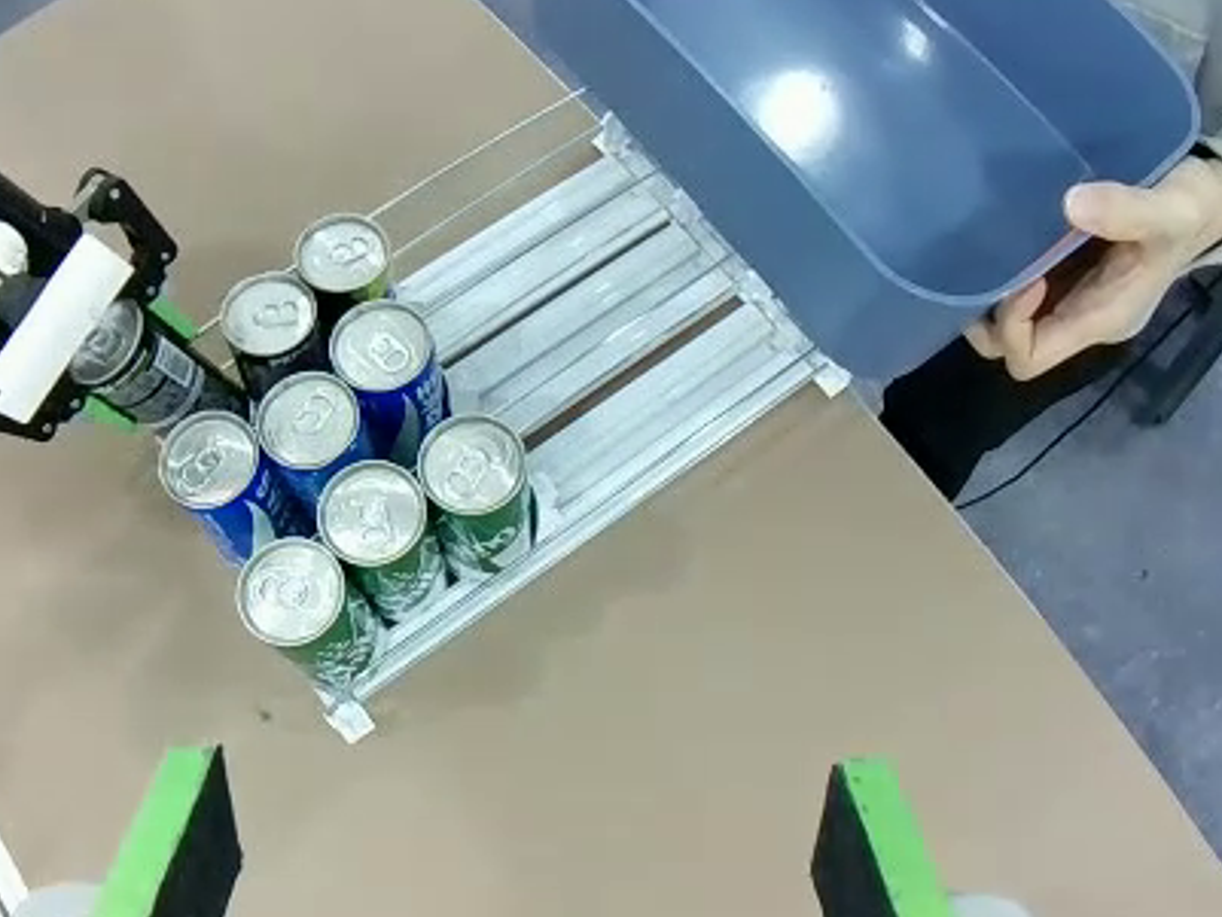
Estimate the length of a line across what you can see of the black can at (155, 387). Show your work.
Real span: about 4.9 cm
Endpoints: (134, 419), (187, 341)
Span in pixels = sqrt((187 - 134)^2 + (419 - 341)^2) = 94 px
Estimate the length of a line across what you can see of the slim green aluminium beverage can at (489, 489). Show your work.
Real span: about 4.6 cm
Endpoints: (437, 508), (529, 476)
Span in pixels = sqrt((529 - 437)^2 + (508 - 476)^2) = 97 px
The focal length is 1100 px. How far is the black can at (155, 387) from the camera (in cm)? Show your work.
Depth = focal length * real span / span in pixels = 1100 * 4.9 / 94 = 57.3 cm
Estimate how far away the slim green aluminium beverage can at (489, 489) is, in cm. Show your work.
Depth = focal length * real span / span in pixels = 1100 * 4.6 / 97 = 52.2 cm
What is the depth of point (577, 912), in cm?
57.4
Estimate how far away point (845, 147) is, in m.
0.498
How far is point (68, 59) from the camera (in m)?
0.810
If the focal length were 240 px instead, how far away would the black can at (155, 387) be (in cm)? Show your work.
Depth = focal length * real span / span in pixels = 240 * 4.9 / 94 = 12.5 cm
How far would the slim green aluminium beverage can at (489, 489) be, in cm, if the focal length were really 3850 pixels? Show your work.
Depth = focal length * real span / span in pixels = 3850 * 4.6 / 97 = 182.6 cm
